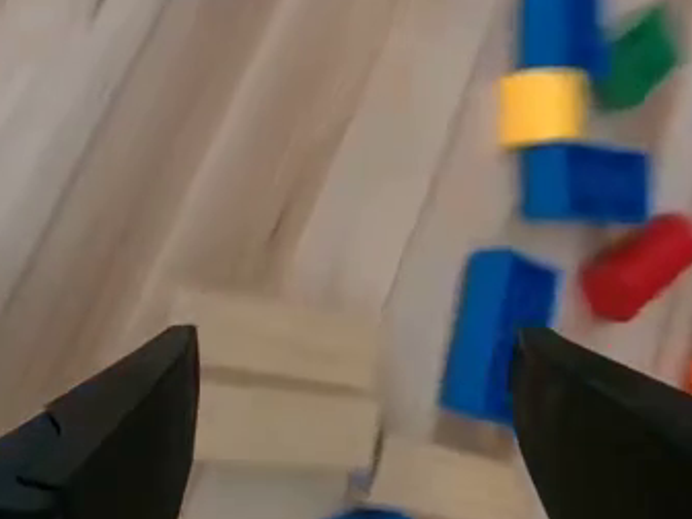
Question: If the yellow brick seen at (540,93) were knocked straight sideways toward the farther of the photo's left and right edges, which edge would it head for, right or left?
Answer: Left.

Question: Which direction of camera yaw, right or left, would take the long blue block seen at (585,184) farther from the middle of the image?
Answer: Left.

